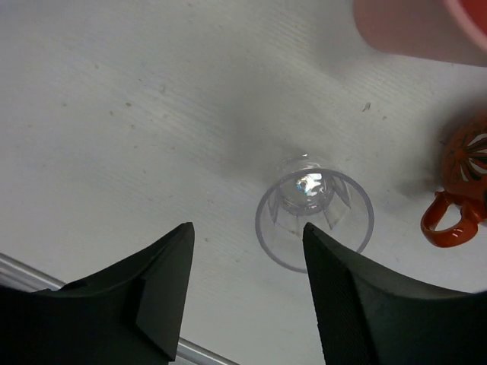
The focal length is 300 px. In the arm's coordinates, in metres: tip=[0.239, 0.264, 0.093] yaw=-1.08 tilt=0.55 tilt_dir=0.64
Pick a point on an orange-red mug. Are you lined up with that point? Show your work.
Orange-red mug: pixel (464, 161)
Spot straight below the gripper: (257, 175)
Error right in the picture ≈ 0.126 m
Error up in the picture ≈ 0.022 m
Picture right, in the arm's axes = (cos(yaw), sin(yaw)) = (cos(-1.08), sin(-1.08)) = (0.471, -0.882)
Picture up, in the arm's axes = (-sin(yaw), cos(yaw)) = (0.882, 0.471)
Move = error right · picture right + error up · picture up = 0.126 · (0.471, -0.882) + 0.022 · (0.882, 0.471) = (0.079, -0.101) m
Target = tip + move = (0.239, 0.264) + (0.079, -0.101) = (0.318, 0.163) m
Distance to move = √(0.079² + (-0.101)²) = 0.128 m
Lined up (within 0.02 m)? 0.128 ≥ 0.02, so no
